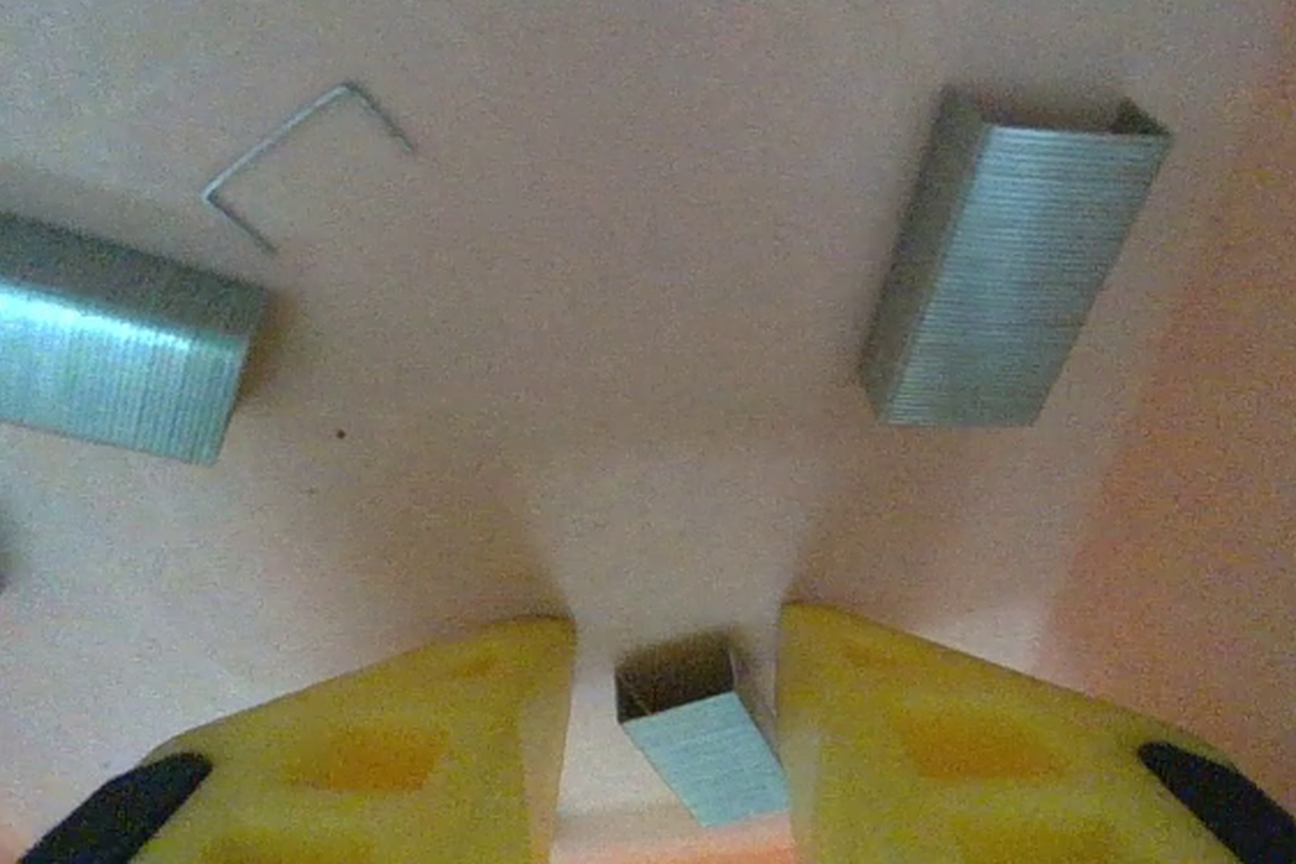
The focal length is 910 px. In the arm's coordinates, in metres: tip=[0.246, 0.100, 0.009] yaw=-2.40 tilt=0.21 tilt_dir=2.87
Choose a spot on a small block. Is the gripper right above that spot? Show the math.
Small block: pixel (703, 745)
Spot straight below the gripper: (664, 654)
Offset right in the image ~ 0.004 m
Offset up in the image ~ -0.008 m
Image right, in the arm's axes = (cos(yaw), sin(yaw)) = (cos(-2.40), sin(-2.40)) = (-0.737, -0.675)
Image up, in the arm's axes = (-sin(yaw), cos(yaw)) = (0.675, -0.737)
Move = offset right * image right + offset up * image up = 0.004 * (-0.737, -0.675) + (-0.008) * (0.675, -0.737) = (-0.008, 0.003) m
New position = tip + move = (0.246, 0.100) + (-0.008, 0.003) = (0.238, 0.103) m
Length of the move = sqrt((-0.008)**2 + 0.003**2) = 0.009 m
Lined up (within 0.02 m)? 0.009 < 0.02, so yes
